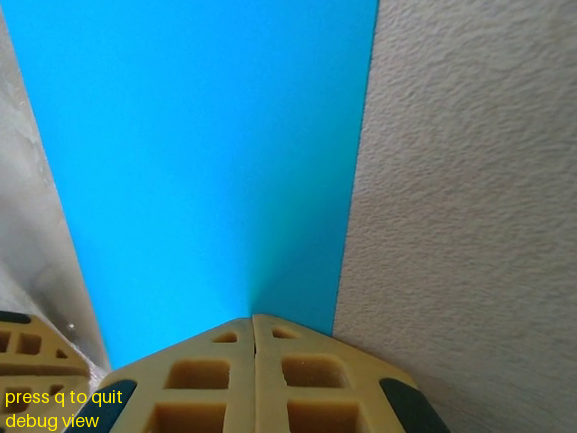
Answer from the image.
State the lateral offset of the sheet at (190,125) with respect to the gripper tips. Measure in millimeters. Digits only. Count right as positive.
-14

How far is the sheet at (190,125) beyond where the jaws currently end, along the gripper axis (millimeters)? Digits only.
6

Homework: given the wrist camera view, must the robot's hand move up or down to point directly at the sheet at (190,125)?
up

